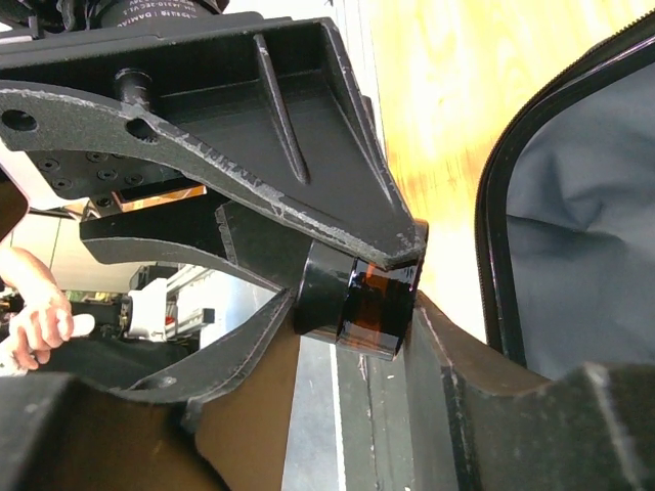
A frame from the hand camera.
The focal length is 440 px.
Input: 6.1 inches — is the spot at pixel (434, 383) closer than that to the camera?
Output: Yes.
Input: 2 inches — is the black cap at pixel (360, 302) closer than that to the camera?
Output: No.
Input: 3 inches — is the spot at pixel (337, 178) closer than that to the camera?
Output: No.
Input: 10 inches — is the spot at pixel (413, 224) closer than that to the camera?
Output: Yes.
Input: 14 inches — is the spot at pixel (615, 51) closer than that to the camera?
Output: Yes.
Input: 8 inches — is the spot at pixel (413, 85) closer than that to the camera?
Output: No.
